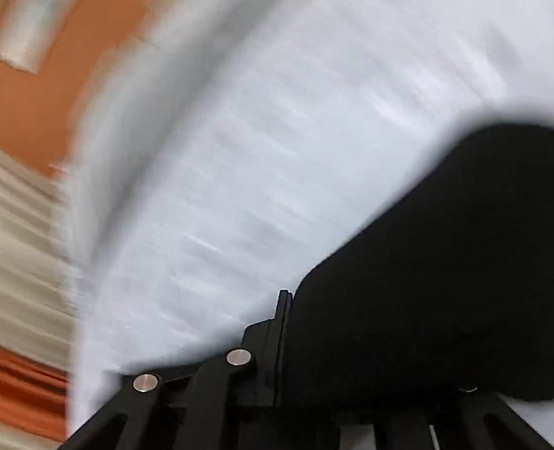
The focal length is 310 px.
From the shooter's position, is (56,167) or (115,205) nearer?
(115,205)

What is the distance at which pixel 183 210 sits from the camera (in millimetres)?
467

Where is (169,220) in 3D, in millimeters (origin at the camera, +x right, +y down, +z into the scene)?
(-184, -8, 504)

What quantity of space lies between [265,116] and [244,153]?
0.06 meters

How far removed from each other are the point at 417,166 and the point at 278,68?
14.08 inches

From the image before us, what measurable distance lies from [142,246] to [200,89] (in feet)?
1.69

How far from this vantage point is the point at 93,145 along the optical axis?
831 millimetres

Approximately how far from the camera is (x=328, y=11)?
1.382ft

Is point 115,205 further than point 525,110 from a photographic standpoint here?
Yes

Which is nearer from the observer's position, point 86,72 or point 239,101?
point 239,101

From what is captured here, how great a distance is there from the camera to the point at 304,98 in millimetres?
334

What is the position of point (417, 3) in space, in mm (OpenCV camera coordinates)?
(151, -249, 250)

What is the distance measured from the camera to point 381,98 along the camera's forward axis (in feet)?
0.76

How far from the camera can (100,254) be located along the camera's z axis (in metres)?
0.99

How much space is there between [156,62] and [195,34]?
141mm

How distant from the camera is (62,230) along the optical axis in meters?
0.98

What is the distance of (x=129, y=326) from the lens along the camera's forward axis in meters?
0.46

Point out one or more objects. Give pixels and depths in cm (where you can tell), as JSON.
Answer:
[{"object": "black pants", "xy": [468, 263]}, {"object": "white sheet", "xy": [358, 94], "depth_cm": 26.0}]
